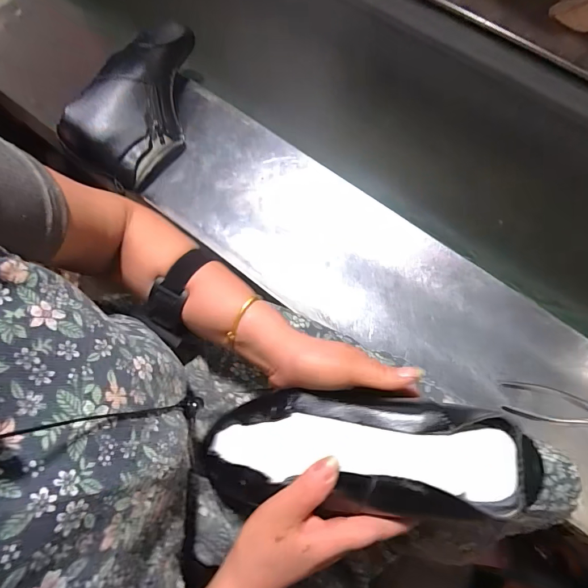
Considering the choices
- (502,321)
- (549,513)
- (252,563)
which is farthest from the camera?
(502,321)

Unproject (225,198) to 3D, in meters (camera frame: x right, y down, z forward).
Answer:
(-0.110, -0.151, 0.608)

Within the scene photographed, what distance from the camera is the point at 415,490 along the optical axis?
0.922 ft

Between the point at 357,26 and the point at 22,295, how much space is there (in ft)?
2.94

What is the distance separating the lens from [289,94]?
1086 mm

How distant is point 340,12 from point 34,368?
94.4 centimetres

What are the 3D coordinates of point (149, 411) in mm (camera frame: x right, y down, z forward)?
(-101, 83, 268)

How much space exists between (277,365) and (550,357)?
40.7 centimetres

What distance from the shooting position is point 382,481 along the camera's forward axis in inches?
11.42

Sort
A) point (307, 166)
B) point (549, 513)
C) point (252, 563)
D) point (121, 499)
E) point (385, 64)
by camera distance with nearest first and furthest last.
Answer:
point (121, 499) → point (252, 563) → point (549, 513) → point (307, 166) → point (385, 64)

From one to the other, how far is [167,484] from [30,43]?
0.84 m

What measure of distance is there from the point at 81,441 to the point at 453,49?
0.90 m

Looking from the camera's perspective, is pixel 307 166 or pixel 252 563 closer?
pixel 252 563

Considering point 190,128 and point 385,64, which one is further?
point 385,64

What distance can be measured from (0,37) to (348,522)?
3.184ft

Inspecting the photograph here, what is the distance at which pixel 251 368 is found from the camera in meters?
0.44

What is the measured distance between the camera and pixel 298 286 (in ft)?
1.85

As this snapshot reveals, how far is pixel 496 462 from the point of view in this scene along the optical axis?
272 millimetres

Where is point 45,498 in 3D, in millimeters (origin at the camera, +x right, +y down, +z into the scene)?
(-124, 102, 190)

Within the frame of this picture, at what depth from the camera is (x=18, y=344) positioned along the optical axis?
0.667 ft

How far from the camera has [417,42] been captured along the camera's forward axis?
778 mm

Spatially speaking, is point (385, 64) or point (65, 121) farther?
point (385, 64)

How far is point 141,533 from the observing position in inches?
9.70
